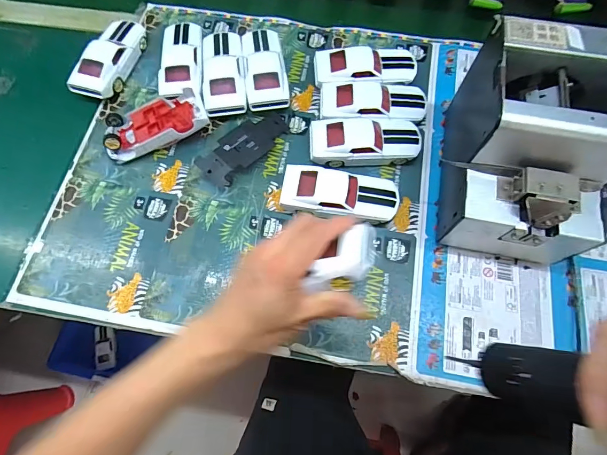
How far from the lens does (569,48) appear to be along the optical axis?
302 mm

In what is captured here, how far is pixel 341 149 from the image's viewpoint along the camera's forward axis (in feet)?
1.334

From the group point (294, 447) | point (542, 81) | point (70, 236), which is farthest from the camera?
point (294, 447)

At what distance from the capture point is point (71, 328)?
102.1cm

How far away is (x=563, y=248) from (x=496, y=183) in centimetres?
13.7

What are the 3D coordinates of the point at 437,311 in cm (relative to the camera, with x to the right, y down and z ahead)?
(14.0, 8.8, 36.7)

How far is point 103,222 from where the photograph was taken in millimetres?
408

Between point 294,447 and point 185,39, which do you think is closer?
point 185,39

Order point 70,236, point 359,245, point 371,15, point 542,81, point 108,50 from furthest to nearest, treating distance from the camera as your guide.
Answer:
point 371,15
point 108,50
point 70,236
point 542,81
point 359,245

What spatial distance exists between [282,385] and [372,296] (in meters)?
0.277

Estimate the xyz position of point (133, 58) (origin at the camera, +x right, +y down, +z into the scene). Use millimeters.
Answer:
(-230, -229, 476)

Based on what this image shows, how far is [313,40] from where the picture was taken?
501 mm

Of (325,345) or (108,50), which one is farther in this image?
(108,50)

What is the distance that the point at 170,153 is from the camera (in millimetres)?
443

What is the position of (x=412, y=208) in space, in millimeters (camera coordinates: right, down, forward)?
(127, -23, 411)

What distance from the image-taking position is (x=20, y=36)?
1.679 ft

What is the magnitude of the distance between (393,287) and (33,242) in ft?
1.341

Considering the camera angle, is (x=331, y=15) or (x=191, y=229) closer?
(x=191, y=229)

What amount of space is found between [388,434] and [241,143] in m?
0.851

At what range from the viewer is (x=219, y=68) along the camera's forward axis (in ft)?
1.469

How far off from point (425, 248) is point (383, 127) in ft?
0.495

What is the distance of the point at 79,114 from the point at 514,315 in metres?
0.571

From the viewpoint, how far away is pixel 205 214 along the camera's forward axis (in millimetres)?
412
